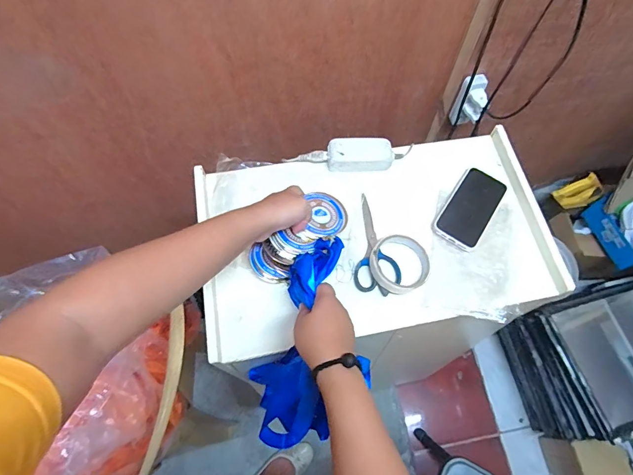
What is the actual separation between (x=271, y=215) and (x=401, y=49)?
440mm

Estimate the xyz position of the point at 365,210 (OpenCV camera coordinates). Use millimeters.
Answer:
(78, -43, 629)

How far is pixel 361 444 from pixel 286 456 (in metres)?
0.96

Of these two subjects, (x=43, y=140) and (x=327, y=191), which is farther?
(x=43, y=140)

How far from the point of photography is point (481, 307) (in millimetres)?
554

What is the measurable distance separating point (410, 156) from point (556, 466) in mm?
1122

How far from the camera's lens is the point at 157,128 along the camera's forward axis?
2.542 feet

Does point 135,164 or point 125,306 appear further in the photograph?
point 135,164

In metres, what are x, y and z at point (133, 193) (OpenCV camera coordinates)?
(-0.411, -0.099, 0.929)

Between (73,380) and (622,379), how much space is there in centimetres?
169.1

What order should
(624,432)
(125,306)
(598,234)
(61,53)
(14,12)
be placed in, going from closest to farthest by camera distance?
(125,306) < (14,12) < (61,53) < (624,432) < (598,234)

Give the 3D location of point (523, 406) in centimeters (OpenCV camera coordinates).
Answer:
(68.7, 55.9, 127.7)

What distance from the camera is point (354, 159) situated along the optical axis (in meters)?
0.64

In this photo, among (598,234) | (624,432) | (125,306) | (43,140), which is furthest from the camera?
(598,234)

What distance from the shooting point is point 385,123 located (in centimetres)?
89.1

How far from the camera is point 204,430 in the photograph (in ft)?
4.02

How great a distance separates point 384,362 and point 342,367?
937 millimetres

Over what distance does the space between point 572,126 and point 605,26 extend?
1.108ft

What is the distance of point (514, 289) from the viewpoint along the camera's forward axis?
56.1cm

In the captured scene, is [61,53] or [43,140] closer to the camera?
[61,53]

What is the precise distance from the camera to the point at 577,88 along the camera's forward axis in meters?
0.85

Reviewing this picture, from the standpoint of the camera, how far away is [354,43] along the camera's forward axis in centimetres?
67.7

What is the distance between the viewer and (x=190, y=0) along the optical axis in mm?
560
